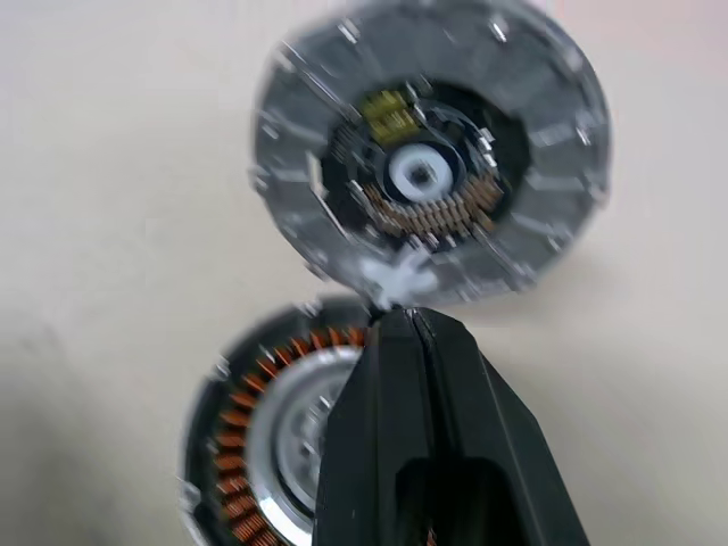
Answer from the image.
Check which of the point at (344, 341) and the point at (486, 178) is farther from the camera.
The point at (344, 341).
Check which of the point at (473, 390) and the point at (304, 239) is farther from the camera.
The point at (304, 239).
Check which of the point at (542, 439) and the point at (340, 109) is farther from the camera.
The point at (340, 109).
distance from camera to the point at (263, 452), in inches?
~5.2 in.
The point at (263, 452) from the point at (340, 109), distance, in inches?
~3.9 in.
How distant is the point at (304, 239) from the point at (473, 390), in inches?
~3.5 in.
